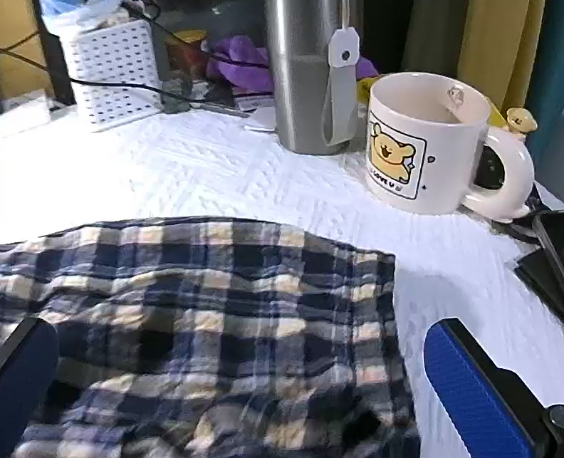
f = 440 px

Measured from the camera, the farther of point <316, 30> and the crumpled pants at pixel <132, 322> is point <316, 30>.
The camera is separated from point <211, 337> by 0.242 m.
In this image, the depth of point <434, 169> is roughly 0.307 m.
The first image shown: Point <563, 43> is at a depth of 0.580 m.
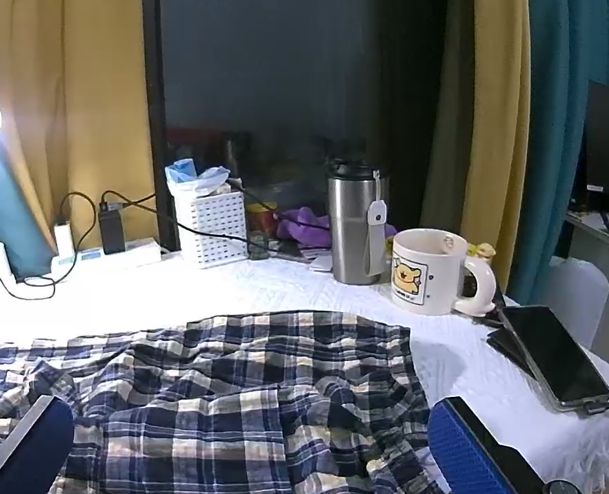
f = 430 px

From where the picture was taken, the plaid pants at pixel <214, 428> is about 0.276 m away.
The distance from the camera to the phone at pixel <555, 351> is 0.389 m.
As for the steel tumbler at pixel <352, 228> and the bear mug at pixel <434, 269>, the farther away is the steel tumbler.
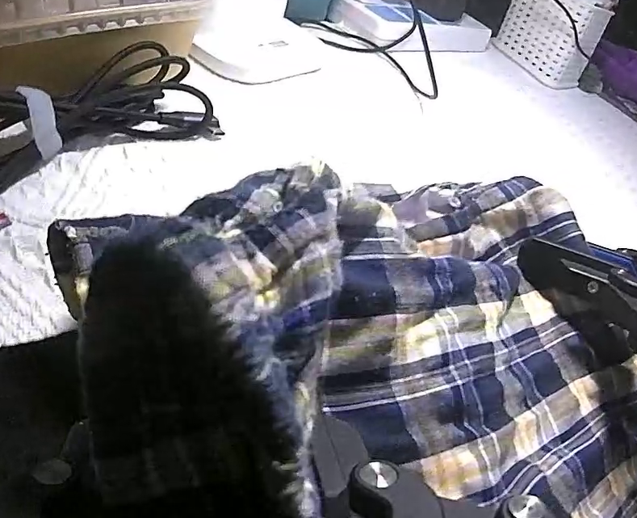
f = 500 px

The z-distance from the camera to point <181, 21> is 0.230 m.
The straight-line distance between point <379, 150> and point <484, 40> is 0.305 m.
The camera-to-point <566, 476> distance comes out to 0.145 m.
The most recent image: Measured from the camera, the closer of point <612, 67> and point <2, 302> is point <2, 302>.
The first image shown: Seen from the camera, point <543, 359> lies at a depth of 0.229 m.
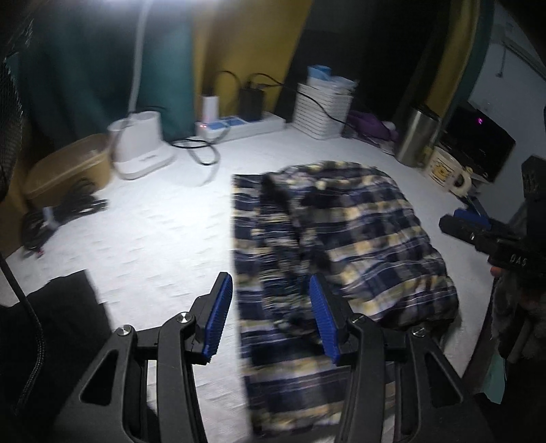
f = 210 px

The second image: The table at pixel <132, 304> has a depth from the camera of 0.547 m.
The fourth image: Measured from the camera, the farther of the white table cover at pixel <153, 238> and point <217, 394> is the white table cover at pixel <153, 238>.
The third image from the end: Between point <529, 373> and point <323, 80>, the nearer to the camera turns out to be point <529, 373>.
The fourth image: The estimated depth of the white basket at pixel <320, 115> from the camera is 0.399 m.
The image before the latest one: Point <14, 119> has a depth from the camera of 0.173 m.
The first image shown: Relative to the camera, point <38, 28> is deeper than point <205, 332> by 0.193 m.
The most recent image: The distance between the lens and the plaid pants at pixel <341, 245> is 0.201 m.
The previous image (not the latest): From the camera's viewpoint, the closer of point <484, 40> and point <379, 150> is point <379, 150>.
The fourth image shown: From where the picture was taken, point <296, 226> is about 0.221 m away.
